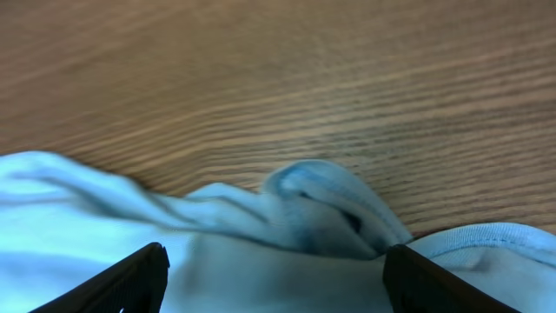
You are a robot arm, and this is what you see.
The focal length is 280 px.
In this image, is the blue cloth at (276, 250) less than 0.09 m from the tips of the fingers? yep
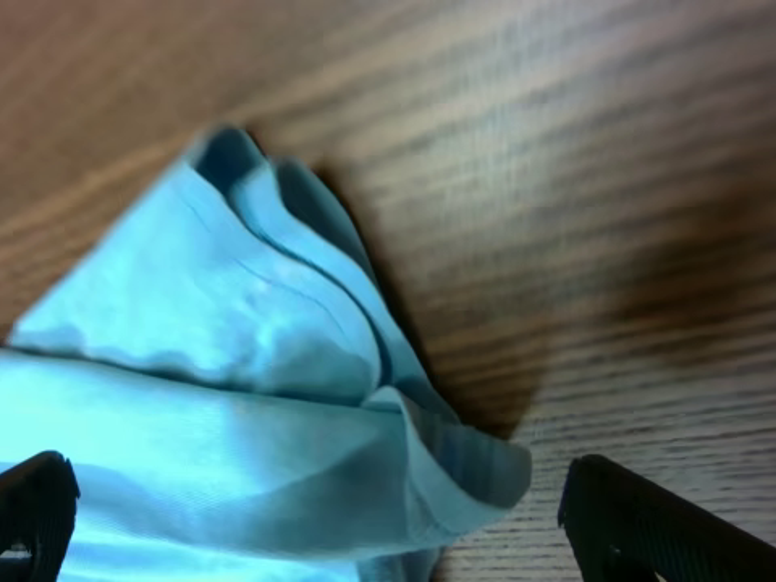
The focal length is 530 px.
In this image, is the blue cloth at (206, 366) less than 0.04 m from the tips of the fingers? nope
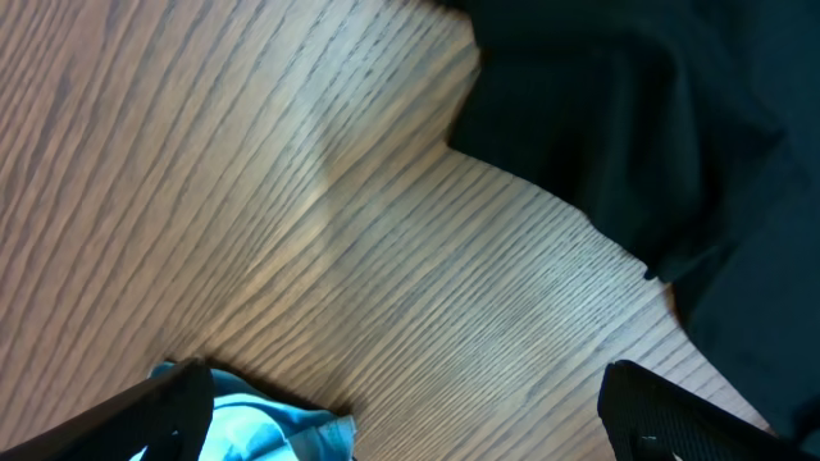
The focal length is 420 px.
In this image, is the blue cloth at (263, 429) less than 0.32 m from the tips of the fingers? yep
